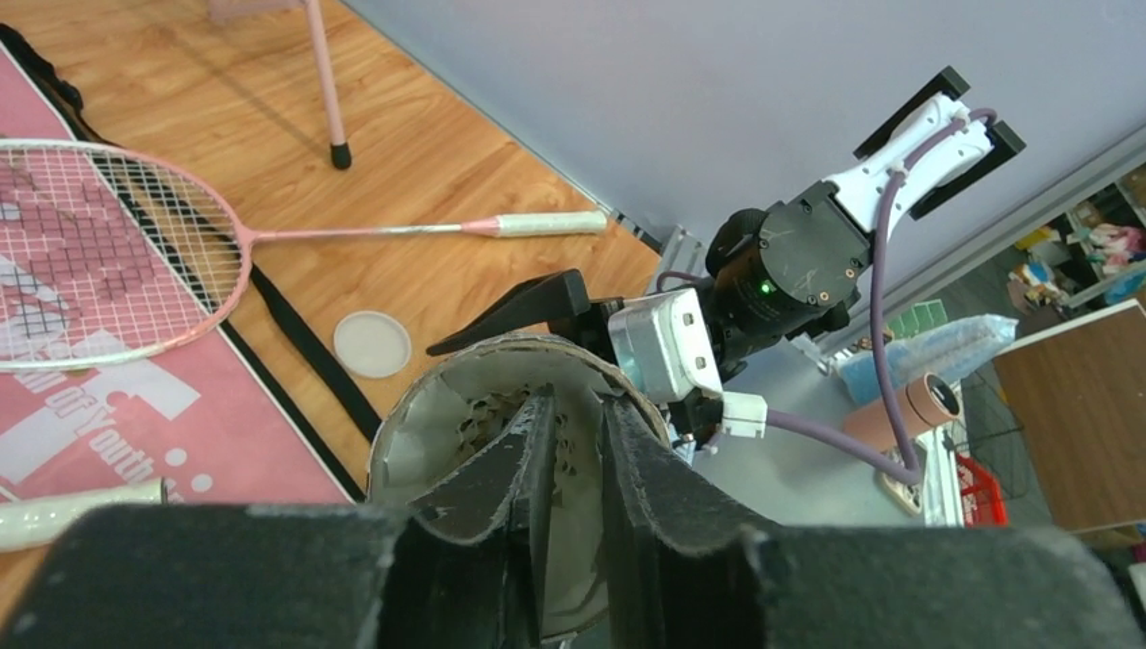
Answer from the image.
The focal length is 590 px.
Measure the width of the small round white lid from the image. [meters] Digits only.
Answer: 0.064
